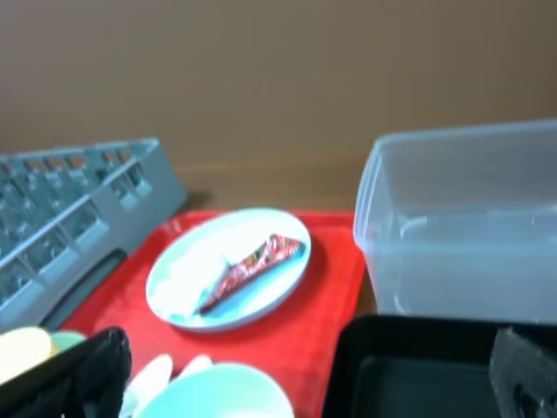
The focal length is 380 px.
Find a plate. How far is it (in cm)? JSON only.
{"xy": [216, 244], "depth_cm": 47.3}
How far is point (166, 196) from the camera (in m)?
0.563
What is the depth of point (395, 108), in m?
0.580
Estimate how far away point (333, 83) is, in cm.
58.0
